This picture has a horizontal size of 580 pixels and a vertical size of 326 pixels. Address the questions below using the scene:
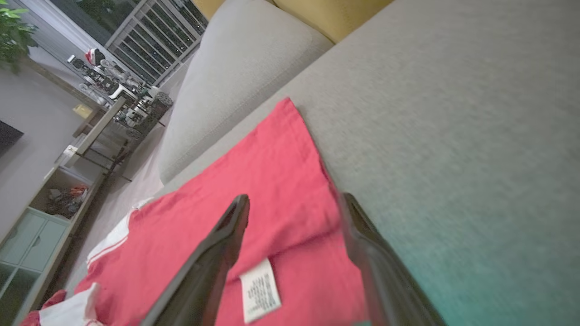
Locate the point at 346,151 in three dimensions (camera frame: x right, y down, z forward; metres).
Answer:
(0.044, -0.023, 0.175)

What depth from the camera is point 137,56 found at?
3421mm

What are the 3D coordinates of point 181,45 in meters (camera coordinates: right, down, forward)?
(-1.684, -2.096, 3.400)

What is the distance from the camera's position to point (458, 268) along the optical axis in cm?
10.3

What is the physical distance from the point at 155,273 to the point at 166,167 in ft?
1.349

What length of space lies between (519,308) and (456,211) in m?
0.047

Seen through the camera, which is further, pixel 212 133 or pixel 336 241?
pixel 212 133

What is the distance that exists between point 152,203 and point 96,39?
177.83 inches

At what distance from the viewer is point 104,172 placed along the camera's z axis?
2.388 metres

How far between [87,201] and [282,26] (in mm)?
2558

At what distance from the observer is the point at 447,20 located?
0.632 feet

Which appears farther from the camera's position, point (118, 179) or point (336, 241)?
point (118, 179)

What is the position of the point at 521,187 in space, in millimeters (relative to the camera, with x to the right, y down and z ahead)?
(111, 3, 103)

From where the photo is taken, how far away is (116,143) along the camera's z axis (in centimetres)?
300.8

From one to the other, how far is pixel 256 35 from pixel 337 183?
26.72 inches

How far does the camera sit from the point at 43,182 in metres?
1.888

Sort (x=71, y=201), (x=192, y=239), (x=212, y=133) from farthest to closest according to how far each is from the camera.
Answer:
(x=71, y=201)
(x=212, y=133)
(x=192, y=239)

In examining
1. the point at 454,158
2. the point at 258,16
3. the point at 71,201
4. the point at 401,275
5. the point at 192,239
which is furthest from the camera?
the point at 71,201

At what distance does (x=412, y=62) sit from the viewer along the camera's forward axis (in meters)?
0.187

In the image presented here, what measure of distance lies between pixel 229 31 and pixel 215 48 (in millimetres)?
132

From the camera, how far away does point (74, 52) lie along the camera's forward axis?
2.992 meters

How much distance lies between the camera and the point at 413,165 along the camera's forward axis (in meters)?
0.139

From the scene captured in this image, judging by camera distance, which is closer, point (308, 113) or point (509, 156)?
point (509, 156)
